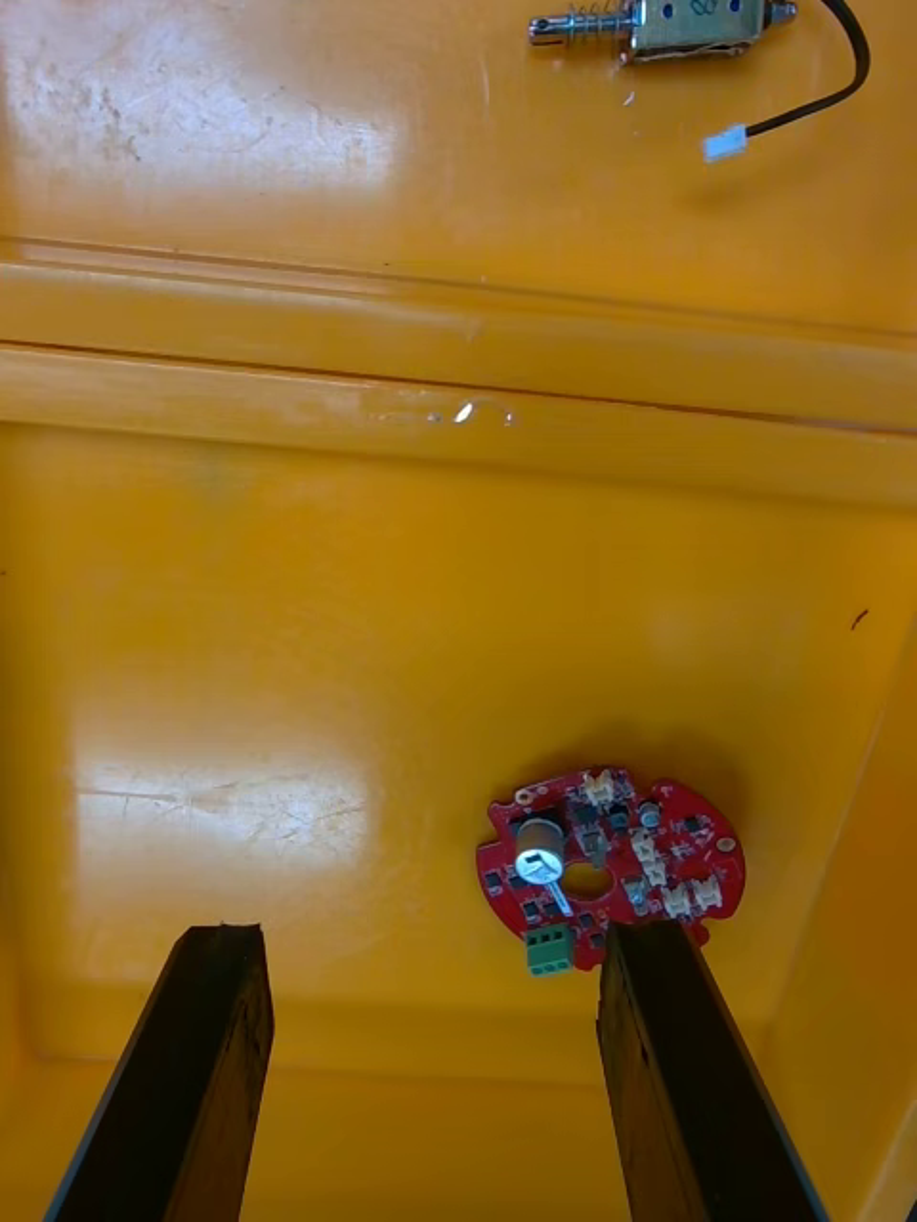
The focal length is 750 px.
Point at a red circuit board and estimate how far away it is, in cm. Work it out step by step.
Location: (692, 863)
Endpoints: (483, 892), (735, 836)
Size in the image = sqrt((735 - 483)^2 + (892 - 836)^2) = 258 px
Physical size ≈ 9.0 cm
Depth = focal length * physical size / size in the image = 750 * 9.0 / 258 = 26.2 cm
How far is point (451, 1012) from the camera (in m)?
0.30
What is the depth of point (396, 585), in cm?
23.3
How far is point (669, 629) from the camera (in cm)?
23.9
